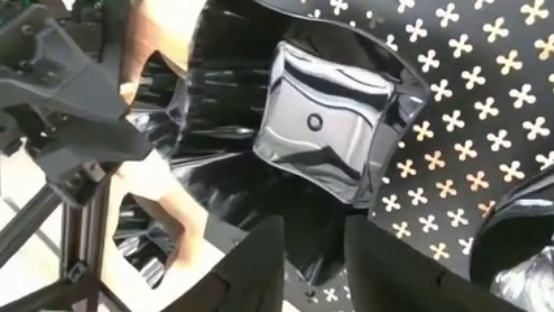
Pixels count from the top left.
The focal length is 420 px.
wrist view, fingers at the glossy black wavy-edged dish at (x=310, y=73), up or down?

Up

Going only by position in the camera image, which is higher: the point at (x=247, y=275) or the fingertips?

The fingertips

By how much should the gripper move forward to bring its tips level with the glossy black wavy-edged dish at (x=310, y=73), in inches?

About 2.6 inches

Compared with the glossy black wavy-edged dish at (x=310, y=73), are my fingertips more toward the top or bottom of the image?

Bottom

